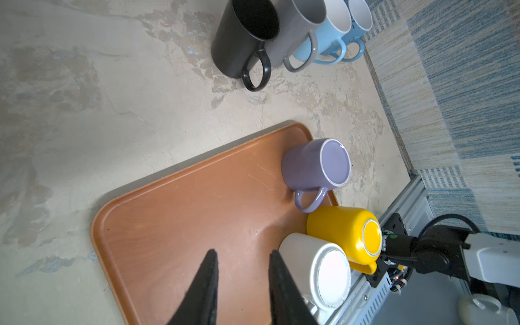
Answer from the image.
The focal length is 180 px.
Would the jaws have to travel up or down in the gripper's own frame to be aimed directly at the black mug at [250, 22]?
up

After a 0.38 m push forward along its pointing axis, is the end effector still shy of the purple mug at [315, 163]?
No.

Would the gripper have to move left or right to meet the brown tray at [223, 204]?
left

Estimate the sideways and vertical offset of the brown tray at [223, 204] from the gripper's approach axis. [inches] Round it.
left 2 and down 4

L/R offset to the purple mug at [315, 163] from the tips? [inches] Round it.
right 4

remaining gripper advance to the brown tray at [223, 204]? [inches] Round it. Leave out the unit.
6

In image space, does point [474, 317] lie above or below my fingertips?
Below.

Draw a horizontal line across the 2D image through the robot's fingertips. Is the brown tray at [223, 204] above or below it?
Above.

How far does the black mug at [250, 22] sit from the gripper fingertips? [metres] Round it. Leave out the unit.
0.34

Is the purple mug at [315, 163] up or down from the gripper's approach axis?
down

